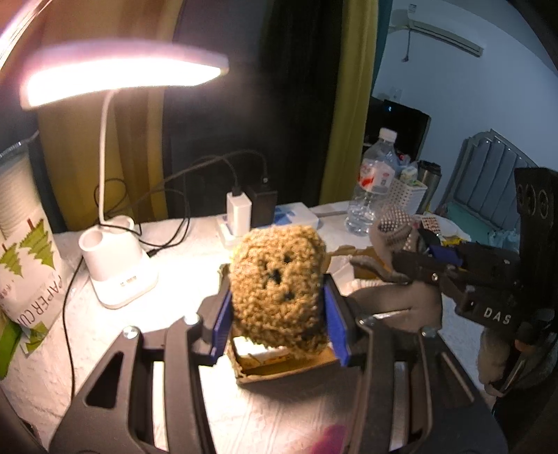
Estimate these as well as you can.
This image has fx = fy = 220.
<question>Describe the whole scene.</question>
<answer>Two black robot arms are working over a white table, one with a curly brown plush toy and the other with a grey plush item, near an open box. A lit white lamp, cables and a clear plastic bottle are also on the table. Behind it are a dark window with yellowish curtains and a pale wall with an air conditioner.</answer>
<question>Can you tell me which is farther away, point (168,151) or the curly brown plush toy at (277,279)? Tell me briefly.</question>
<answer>Probably point (168,151).</answer>
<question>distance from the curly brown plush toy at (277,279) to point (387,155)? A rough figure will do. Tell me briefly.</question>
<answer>Somewhere around 35 cm.</answer>
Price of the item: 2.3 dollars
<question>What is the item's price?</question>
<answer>The item costs 2.3 dollars.</answer>
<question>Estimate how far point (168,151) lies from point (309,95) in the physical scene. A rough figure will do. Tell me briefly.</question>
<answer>Close to 64 cm.</answer>
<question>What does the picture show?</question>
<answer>A gripper holds a curly brown plush toy above a cluttered white table, with another robot arm holding a grey plush item on the right.</answer>
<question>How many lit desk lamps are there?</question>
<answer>One lamp.</answer>
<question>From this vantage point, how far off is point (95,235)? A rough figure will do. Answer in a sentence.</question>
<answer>I'd estimate 21 cm.</answer>
